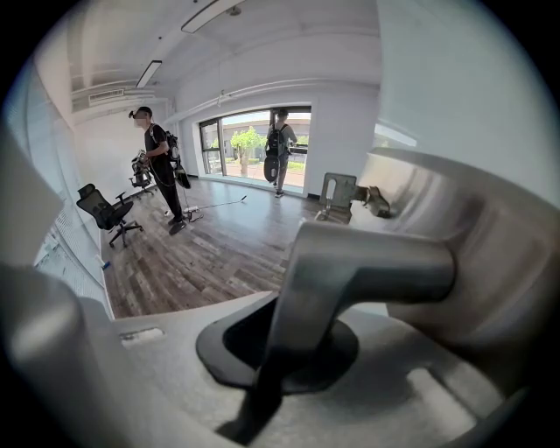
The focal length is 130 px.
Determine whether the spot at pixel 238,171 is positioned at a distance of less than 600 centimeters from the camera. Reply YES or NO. YES.
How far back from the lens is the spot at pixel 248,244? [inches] 59 inches.
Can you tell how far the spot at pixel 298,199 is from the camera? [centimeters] 259 centimeters.
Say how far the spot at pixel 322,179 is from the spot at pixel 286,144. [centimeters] 92 centimeters.
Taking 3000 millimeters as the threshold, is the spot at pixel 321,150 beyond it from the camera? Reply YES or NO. NO.
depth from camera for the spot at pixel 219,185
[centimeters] 325 centimeters.
